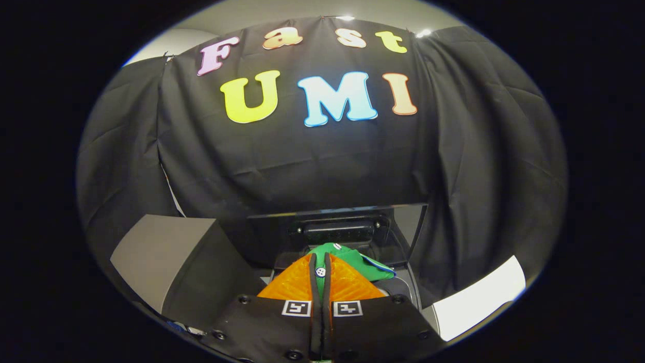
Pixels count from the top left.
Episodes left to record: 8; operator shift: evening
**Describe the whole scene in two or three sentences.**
A round fisheye view shows black cloth hung as a backdrop, with colorful letters spelling "Fast UMI" across it. At the bottom, a gripper with orange fingers and black-and-white square markers is in front of a bright green item. A dark object with a handle-like bar sits behind it, with pale panels to the left and right.

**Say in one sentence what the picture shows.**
A gripper with orange fingers is in front of a green item, facing a black cloth backdrop decorated with colorful letters.

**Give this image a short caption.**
Orange gripper before a "Fast UMI" backdrop

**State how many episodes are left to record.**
8 episodes

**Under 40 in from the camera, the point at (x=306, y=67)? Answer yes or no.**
Yes

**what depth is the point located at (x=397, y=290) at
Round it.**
12 in

